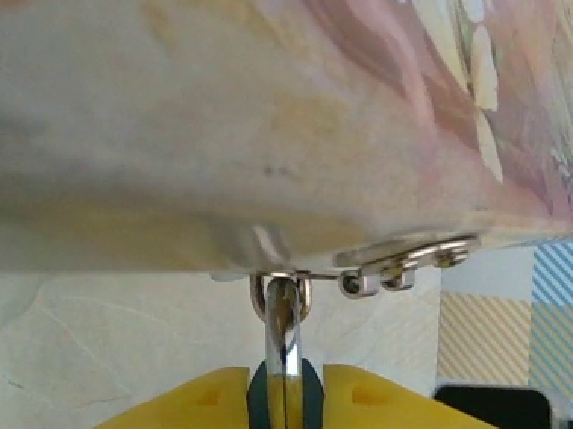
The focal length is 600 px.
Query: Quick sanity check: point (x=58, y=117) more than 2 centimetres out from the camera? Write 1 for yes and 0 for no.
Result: 1
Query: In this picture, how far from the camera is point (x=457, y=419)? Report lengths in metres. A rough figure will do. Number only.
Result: 0.07
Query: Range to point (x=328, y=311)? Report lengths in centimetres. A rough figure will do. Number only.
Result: 34
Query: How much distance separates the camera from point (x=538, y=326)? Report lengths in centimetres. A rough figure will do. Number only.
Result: 59
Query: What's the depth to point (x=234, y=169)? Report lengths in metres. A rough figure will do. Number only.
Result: 0.04
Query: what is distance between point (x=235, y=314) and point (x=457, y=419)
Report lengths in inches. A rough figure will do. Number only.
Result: 7
